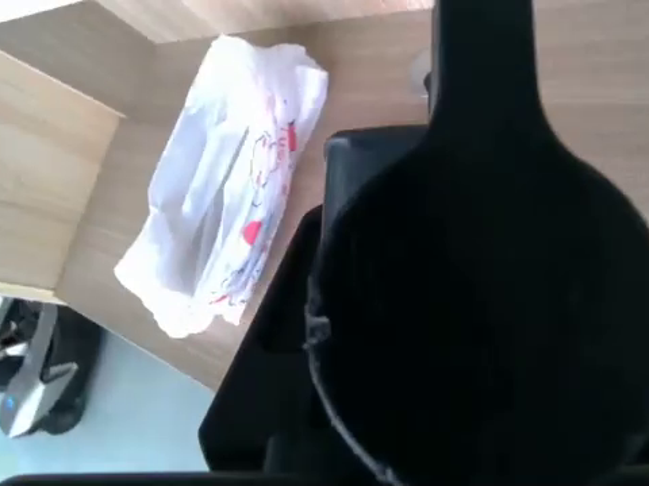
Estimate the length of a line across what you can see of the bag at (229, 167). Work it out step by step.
Real size ≈ 36.2 cm
Opposite edges: (163, 330), (280, 45)
Size in the image = √((280 − 163)² + (330 − 45)²) = 308 px
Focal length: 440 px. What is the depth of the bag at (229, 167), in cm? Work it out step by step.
Depth = focal length × real size ÷ size in the image = 440 × 36.2 ÷ 308 = 51.7 cm
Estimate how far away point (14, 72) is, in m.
0.644
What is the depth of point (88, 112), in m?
0.734
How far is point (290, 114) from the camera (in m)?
0.494
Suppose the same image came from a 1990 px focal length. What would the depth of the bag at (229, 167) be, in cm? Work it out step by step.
Depth = focal length × real size ÷ size in the image = 1990 × 36.2 ÷ 308 = 233.9 cm
